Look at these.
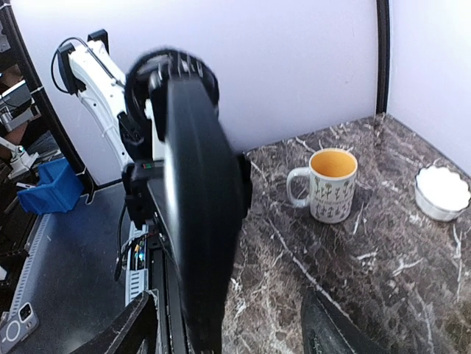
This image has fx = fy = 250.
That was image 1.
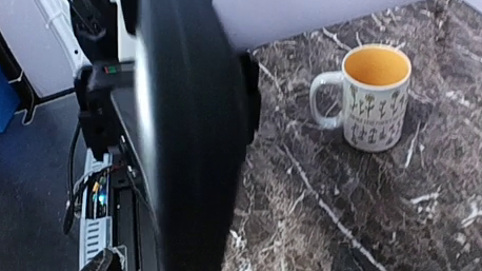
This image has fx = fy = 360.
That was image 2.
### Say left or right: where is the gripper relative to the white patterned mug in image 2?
left

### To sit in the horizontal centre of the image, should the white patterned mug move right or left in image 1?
left

